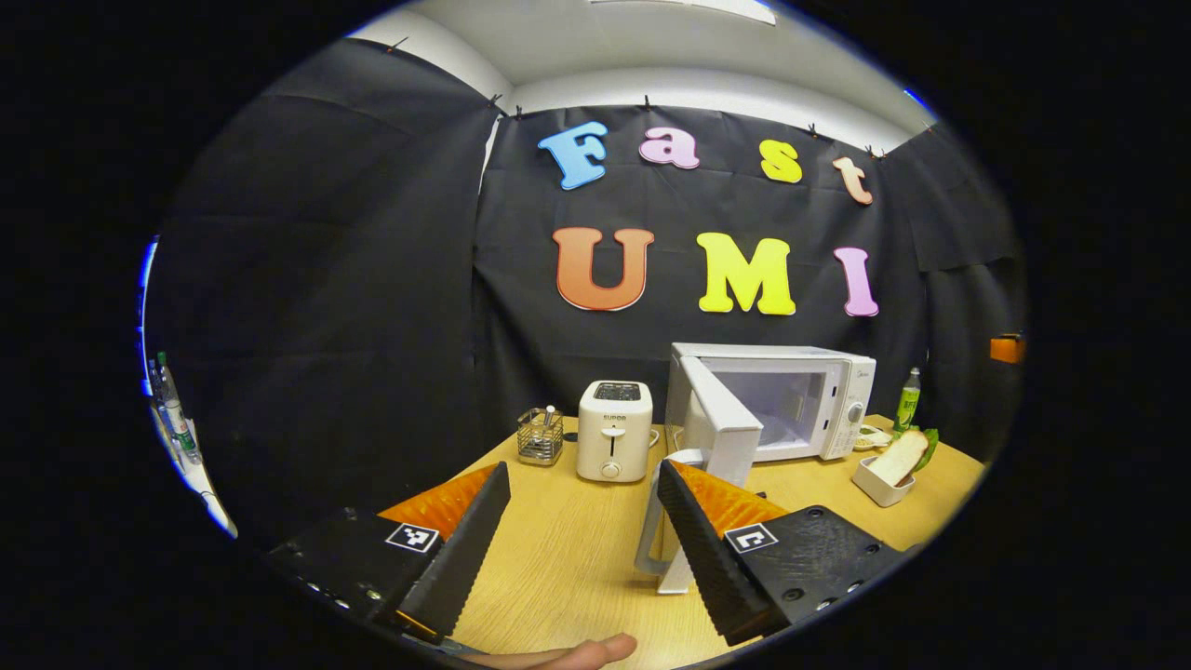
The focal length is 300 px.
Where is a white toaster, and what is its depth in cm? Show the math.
Location: (618, 401)
Edge pixels: (578, 429), (650, 432)
Span in pixels = √((650 − 578)² + (432 − 429)²) = 72 px
Actual span ≈ 11.0 cm
Depth = focal length × actual span / span in pixels = 300 × 11.0 / 72 = 45.8 cm
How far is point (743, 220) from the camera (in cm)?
82.6
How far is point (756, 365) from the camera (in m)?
0.43
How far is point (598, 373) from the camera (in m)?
0.85
